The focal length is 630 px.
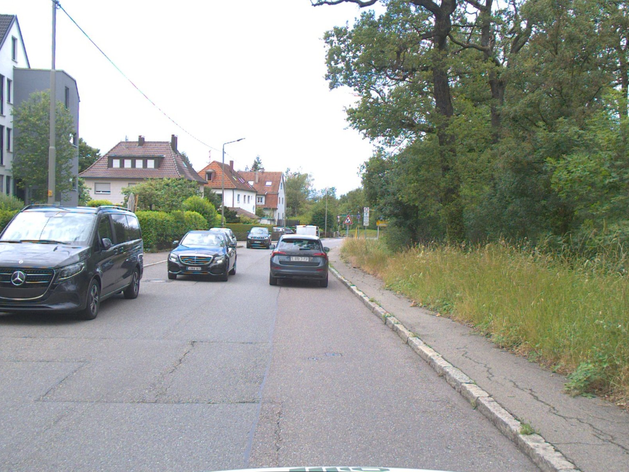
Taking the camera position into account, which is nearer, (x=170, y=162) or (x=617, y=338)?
(x=617, y=338)

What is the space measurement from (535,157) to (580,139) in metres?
1.57

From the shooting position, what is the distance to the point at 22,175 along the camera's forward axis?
37.0 m

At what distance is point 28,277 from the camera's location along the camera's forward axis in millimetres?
9829

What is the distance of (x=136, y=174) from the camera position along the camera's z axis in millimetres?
72954

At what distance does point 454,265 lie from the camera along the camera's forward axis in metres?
14.3

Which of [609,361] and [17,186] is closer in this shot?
[609,361]

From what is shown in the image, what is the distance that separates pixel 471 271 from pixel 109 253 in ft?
22.1

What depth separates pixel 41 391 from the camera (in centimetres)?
599

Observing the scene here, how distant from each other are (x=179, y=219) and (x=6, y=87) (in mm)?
13496

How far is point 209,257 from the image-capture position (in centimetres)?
1876

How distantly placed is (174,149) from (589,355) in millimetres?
72328

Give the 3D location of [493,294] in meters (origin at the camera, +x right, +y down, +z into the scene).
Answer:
(2.92, 0.91, 10.41)

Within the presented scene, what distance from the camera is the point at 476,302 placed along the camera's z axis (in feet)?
35.6

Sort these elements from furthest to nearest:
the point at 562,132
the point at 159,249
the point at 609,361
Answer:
the point at 159,249 → the point at 562,132 → the point at 609,361

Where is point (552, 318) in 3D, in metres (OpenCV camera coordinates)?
(3.06, 1.01, 8.20)

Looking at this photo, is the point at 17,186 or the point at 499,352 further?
the point at 17,186

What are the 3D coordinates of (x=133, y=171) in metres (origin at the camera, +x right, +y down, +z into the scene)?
(-20.96, -7.11, 73.09)

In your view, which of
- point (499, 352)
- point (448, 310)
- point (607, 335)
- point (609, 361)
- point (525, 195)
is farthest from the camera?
point (525, 195)

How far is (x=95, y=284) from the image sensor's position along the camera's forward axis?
10.6 m

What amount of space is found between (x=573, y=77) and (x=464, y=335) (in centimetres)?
1130

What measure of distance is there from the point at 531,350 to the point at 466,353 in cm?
91

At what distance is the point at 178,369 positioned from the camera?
708 cm
